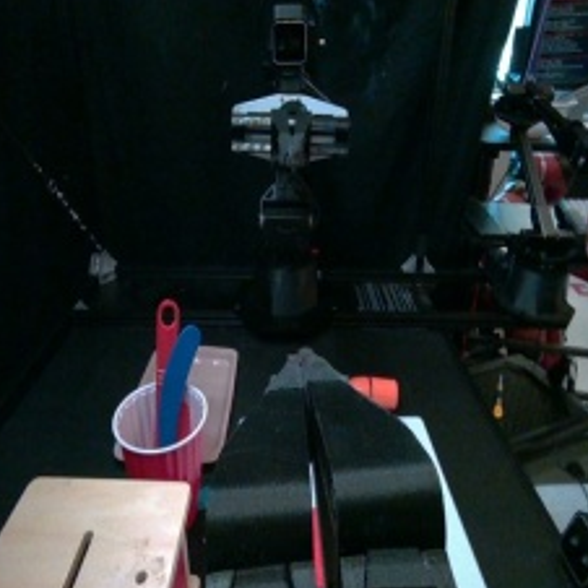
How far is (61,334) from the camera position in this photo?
0.685 m

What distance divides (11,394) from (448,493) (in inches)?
25.84

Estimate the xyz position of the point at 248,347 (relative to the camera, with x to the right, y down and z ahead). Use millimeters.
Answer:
(-76, 67, 677)

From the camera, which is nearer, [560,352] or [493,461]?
[493,461]

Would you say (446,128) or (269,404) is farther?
(446,128)

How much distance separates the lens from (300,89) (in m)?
0.585

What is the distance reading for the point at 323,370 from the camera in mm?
123

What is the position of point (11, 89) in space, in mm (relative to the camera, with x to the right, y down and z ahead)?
(-410, -222, 587)

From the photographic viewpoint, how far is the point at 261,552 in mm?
69

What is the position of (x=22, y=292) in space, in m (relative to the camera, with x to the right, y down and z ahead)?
(-0.414, -0.001, 0.610)

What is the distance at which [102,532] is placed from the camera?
30.4 cm

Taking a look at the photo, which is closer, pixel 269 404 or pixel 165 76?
pixel 269 404

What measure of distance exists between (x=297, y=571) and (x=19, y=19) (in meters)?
0.753

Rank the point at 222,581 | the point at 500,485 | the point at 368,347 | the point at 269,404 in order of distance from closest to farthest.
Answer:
the point at 222,581, the point at 269,404, the point at 500,485, the point at 368,347

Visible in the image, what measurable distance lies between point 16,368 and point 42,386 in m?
0.043

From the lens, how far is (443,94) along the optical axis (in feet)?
2.498

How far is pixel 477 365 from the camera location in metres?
0.897

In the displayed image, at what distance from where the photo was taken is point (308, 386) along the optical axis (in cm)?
11.9

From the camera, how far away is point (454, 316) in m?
0.729

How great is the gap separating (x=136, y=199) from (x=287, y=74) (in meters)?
0.406

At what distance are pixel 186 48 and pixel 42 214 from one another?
1.086ft

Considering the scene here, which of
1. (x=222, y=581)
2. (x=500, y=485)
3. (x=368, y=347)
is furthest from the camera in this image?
(x=368, y=347)

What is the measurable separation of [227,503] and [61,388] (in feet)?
2.046
